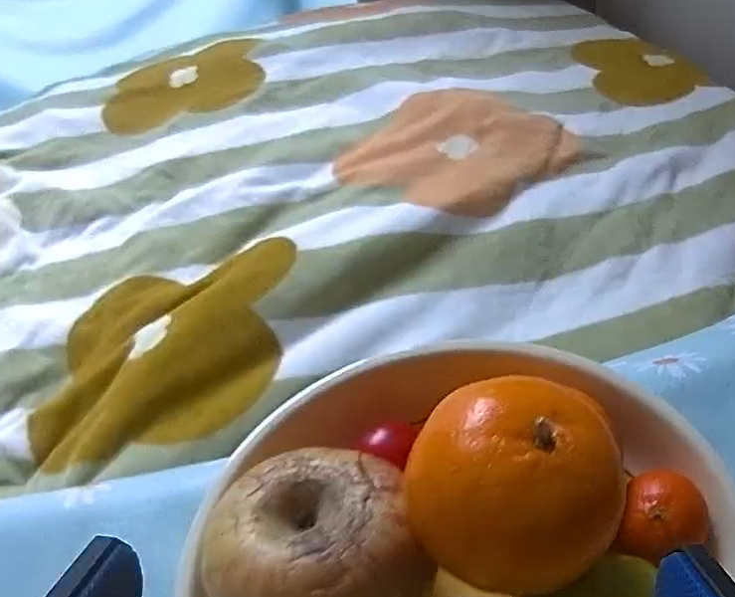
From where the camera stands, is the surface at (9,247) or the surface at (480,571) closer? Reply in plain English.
The surface at (480,571) is the nearer one.

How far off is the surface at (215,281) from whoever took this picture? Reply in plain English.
Looks like 0.578 metres.

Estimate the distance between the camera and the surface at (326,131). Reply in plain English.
0.770 metres.

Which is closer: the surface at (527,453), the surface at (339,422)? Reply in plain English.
The surface at (527,453) is closer to the camera.

